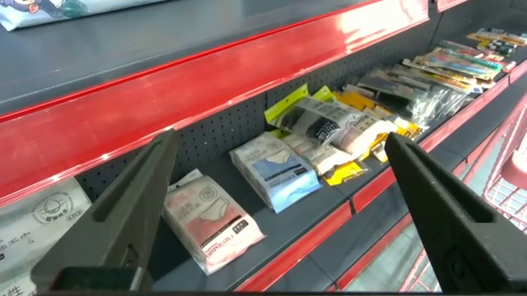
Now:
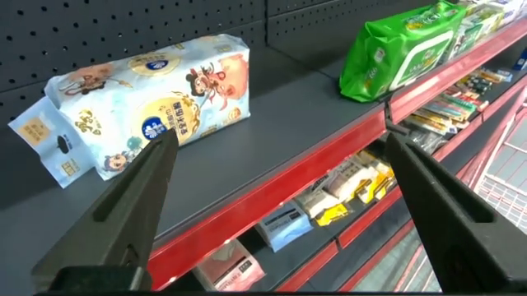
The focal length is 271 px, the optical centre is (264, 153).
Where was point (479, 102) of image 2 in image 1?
[505, 63]
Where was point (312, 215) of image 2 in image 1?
[321, 171]
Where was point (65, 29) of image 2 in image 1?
out of view
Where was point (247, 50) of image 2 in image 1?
out of view
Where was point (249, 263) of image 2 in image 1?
[245, 223]
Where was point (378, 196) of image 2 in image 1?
hidden
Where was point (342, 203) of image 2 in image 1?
[356, 161]
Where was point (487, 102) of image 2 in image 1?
[513, 63]
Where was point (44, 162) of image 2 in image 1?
out of view
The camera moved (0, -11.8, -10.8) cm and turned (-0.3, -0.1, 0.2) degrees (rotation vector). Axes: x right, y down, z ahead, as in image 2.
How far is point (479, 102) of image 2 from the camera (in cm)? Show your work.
Same point in image 1: (505, 63)
Lens distortion: small
Corrected for the turn = (505, 63) rotated by (0.3, 0.1, -0.2) degrees = (506, 60)
Shift in y = 60 - 102 = -42 px
Pixels from centre = 60 - 153 = -93 px
Depth = (focal length * move down - pixels from centre * move ahead) / shift = (271 * (-11.8) - (-93) * (-10.8)) / (-42) = (-3197.8 - 1004.4) / (-42) = -4202.2 / (-42) = 100.1 cm
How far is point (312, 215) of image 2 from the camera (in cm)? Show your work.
Same point in image 1: (321, 171)
Lens distortion: small
Corrected for the turn = (321, 171) rotated by (0.3, 0.1, -0.2) degrees = (322, 169)
Shift in y = 169 - 215 = -46 px
Pixels from centre = 169 - 153 = 16 px
Depth = (focal length * move down - pixels from centre * move ahead) / shift = (271 * (-11.8) - 16 * (-10.8)) / (-46) = (-3197.8 - (-172.8)) / (-46) = -3025 / (-46) = 65.8 cm
